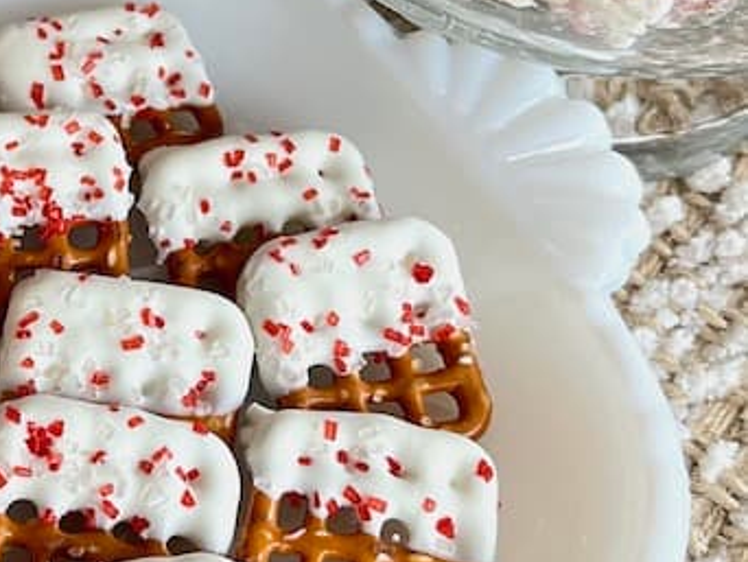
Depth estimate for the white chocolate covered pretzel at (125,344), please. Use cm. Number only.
41.6
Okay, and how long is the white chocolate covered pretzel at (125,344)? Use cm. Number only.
3.1
